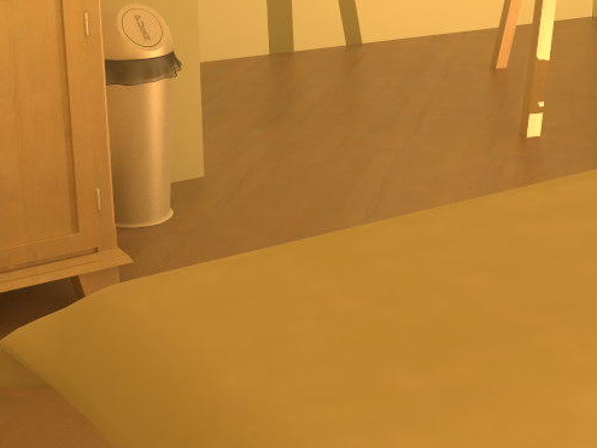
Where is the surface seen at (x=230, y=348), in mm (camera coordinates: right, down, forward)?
(-66, 124, 1103)

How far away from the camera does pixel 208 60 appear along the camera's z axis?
4492 millimetres

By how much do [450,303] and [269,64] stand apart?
334 cm

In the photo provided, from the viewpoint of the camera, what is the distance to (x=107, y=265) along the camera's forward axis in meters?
2.16

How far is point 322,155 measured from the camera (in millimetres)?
3206

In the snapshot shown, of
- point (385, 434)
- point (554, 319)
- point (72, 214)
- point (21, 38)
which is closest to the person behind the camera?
point (385, 434)

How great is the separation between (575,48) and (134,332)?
396cm

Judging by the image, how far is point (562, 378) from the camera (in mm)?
1019

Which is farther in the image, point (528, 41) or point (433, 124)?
point (528, 41)

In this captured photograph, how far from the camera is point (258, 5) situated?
4536mm

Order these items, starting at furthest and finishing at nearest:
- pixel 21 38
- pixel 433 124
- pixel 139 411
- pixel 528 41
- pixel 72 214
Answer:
pixel 528 41, pixel 433 124, pixel 72 214, pixel 21 38, pixel 139 411

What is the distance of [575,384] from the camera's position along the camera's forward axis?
3.31ft

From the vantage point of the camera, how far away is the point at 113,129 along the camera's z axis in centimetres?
256

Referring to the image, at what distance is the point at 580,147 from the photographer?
3247mm

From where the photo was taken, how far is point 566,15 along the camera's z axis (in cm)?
549

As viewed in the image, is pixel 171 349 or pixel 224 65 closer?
pixel 171 349

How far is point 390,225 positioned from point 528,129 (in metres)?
2.06

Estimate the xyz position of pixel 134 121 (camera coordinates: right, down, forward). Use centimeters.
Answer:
(-38, -24, 255)

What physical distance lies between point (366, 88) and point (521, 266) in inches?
110

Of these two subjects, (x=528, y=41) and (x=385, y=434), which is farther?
(x=528, y=41)

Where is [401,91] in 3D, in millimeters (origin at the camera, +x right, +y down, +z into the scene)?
(383, -497, 3974)

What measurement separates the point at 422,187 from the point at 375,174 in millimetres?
172

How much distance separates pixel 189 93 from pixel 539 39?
116 cm
